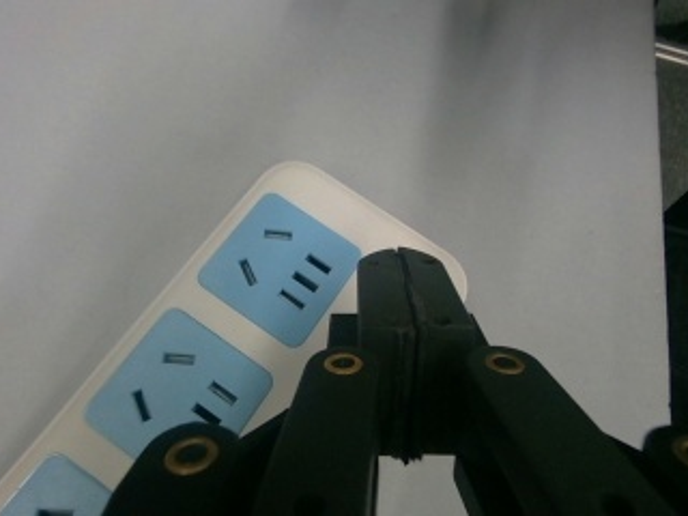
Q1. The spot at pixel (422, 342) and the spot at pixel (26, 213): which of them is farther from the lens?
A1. the spot at pixel (26, 213)

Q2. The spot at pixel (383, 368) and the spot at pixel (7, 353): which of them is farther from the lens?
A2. the spot at pixel (7, 353)

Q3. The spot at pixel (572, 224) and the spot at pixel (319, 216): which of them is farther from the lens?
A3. the spot at pixel (572, 224)

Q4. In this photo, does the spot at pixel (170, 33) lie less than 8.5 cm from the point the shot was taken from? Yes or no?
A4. no

